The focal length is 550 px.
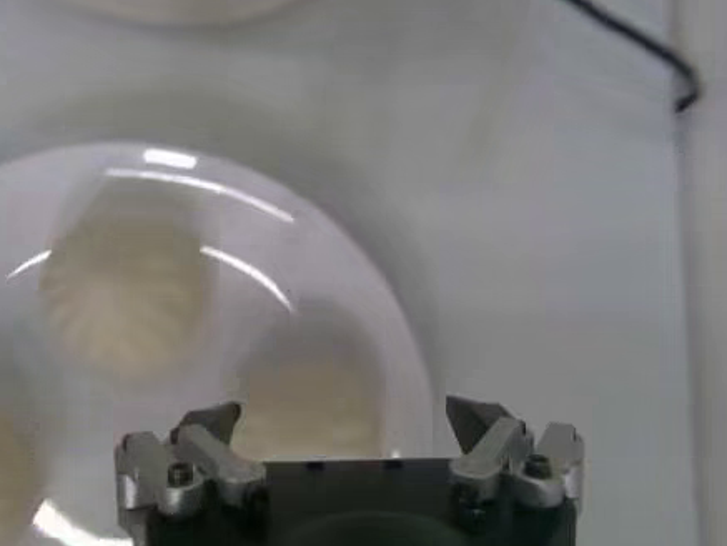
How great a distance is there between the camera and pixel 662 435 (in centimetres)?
34.8

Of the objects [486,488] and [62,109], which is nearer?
[486,488]

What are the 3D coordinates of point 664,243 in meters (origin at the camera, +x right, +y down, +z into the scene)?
(0.199, -0.019, 0.375)

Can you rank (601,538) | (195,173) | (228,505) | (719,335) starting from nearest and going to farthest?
(228,505), (195,173), (601,538), (719,335)

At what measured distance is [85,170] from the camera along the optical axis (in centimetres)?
28.2

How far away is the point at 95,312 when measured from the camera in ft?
0.932

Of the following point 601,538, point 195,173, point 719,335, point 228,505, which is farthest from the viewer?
point 719,335

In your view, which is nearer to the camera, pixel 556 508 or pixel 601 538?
pixel 556 508

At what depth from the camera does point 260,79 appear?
0.338 m

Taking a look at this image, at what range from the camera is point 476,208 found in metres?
0.351

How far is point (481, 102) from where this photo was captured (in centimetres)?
36.7

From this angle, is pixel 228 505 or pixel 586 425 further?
pixel 586 425

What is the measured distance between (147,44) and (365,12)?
0.459 ft

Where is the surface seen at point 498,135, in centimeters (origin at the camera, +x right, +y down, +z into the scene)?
(8.7, -8.9, 36.5)

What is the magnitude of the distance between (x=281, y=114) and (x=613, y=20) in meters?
0.248

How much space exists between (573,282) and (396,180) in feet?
0.423

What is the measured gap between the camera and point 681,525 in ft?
1.112

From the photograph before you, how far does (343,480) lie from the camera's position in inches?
6.09

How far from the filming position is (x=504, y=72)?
1.234 feet

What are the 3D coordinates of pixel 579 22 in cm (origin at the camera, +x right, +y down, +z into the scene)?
(15.0, -17.4, 39.7)

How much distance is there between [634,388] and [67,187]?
0.353 metres

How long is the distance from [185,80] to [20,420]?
212 millimetres

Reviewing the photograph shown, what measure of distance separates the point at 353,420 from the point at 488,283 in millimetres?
118
